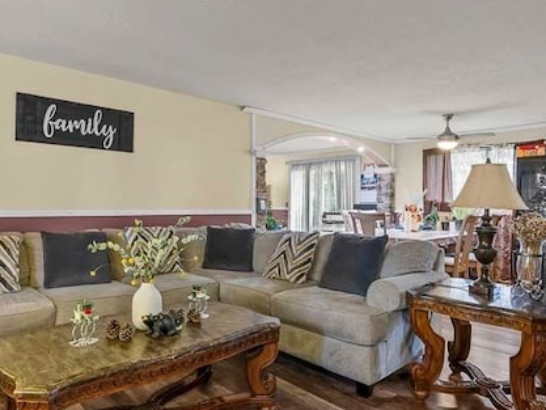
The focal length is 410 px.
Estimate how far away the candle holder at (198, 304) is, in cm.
236.7
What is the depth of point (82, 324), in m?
1.975
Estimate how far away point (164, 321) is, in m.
2.051
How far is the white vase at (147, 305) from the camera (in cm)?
215.0
